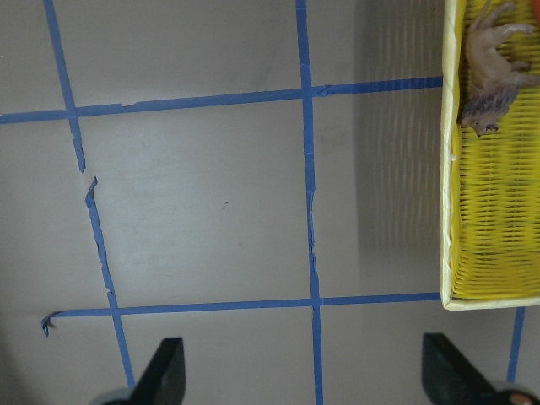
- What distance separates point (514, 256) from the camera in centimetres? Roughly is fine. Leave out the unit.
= 41
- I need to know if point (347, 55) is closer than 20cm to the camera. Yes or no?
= no
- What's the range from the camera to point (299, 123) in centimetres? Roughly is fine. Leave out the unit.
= 40
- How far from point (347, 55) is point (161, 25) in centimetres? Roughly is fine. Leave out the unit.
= 18
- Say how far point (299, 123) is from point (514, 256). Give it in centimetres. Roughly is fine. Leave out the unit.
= 27
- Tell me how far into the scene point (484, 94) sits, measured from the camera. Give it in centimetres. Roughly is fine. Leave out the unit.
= 34
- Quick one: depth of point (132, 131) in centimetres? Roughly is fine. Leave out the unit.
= 41
